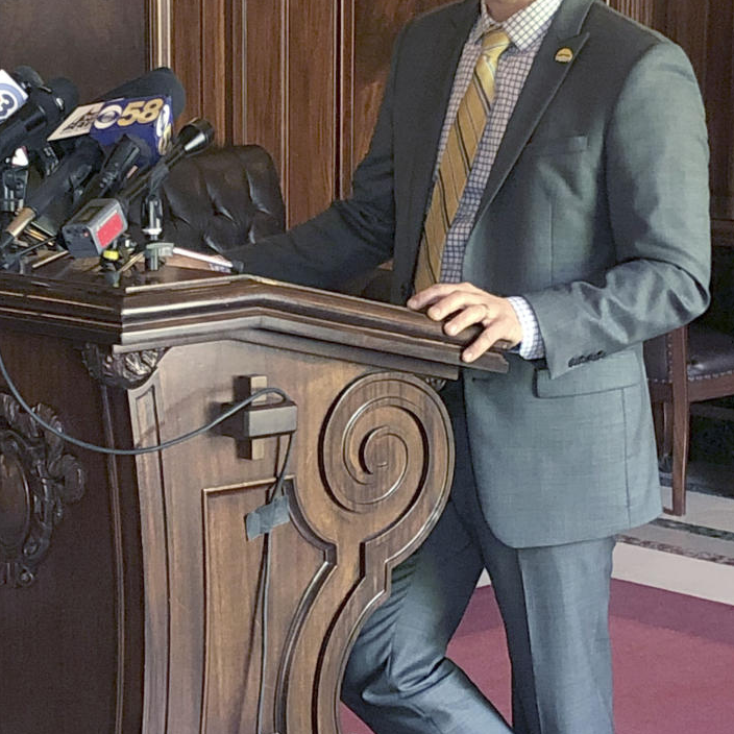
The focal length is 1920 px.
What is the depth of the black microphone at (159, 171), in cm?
237.5
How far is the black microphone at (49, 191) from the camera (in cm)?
231.6
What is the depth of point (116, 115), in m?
2.320
